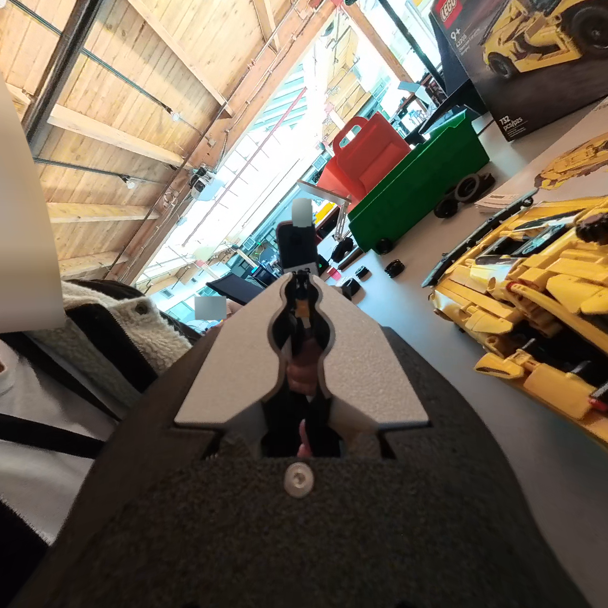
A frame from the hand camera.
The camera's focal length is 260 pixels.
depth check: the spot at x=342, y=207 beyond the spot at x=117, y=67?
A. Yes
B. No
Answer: B. No
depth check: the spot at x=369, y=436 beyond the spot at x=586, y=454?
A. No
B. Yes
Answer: A. No
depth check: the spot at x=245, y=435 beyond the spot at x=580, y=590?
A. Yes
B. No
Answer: B. No
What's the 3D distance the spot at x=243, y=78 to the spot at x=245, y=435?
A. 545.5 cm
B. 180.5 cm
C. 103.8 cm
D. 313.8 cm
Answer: A. 545.5 cm
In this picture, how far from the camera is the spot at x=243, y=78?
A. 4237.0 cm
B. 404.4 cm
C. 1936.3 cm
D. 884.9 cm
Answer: B. 404.4 cm
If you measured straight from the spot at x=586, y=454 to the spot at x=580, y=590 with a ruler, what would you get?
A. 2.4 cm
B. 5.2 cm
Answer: B. 5.2 cm
